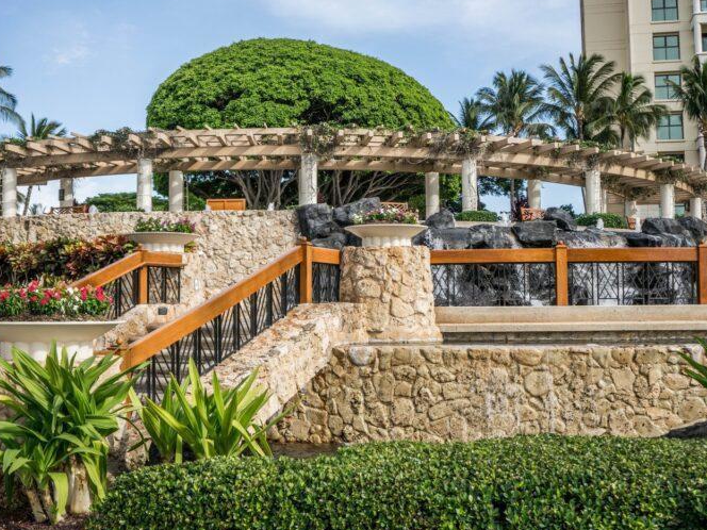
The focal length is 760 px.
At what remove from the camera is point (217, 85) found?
37.8 m

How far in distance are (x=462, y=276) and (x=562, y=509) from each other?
9.07 m

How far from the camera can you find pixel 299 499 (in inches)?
183

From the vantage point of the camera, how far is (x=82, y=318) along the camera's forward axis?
6157 mm

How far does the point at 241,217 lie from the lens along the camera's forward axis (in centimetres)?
2331

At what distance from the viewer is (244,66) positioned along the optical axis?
38.9m

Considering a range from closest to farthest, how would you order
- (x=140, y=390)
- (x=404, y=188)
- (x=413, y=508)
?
(x=413, y=508), (x=140, y=390), (x=404, y=188)

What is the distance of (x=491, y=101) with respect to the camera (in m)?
51.5

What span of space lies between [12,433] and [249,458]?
1803 millimetres

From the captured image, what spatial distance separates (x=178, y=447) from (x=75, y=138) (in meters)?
23.6

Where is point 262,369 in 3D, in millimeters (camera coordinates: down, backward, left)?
(1063, -7647, 925)

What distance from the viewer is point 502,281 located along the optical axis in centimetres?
1298

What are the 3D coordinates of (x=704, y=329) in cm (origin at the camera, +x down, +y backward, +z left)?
(94, -1135, -512)

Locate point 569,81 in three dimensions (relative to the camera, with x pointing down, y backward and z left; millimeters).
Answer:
(-10697, -44691, -12517)

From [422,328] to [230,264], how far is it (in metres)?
13.1

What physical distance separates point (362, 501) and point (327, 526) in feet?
0.88

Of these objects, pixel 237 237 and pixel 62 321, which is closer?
pixel 62 321

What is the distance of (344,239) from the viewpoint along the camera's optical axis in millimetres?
21823

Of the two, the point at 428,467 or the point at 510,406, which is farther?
the point at 510,406

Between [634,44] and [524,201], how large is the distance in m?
21.9

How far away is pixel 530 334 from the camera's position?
1163 cm

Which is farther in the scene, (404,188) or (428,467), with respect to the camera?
(404,188)

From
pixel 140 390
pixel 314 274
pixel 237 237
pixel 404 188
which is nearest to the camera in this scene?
pixel 140 390
